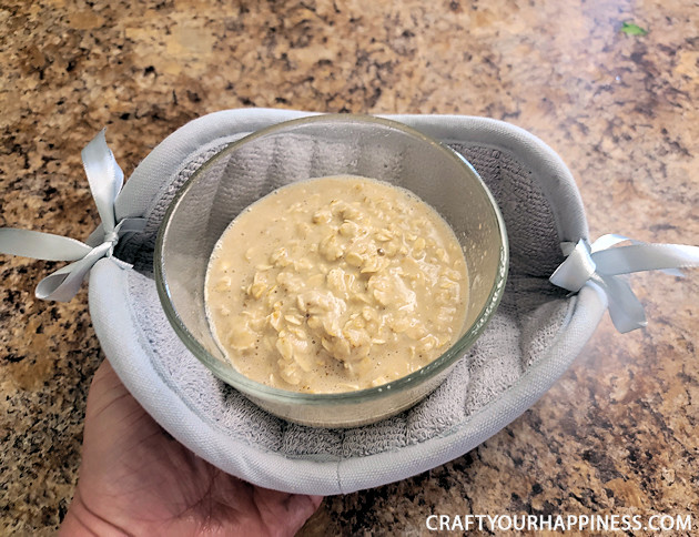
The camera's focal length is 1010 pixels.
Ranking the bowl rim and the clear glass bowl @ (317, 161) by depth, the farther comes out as the clear glass bowl.
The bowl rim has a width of 14.1 cm.
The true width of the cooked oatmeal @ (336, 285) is 11.7 cm.
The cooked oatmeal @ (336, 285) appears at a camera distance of 44.5 cm.
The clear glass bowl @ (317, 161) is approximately 14.3 cm in width.
